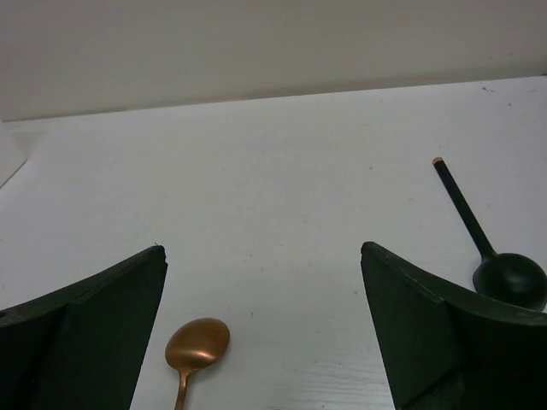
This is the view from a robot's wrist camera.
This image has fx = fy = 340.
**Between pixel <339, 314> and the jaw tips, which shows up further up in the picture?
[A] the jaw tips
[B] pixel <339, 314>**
A

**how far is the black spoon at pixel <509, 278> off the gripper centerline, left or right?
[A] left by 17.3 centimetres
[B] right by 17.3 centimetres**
B

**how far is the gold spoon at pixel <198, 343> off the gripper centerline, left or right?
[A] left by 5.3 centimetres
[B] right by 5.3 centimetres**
A

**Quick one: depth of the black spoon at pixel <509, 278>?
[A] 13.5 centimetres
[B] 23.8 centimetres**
B

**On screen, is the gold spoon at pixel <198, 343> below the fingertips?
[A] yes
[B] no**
A

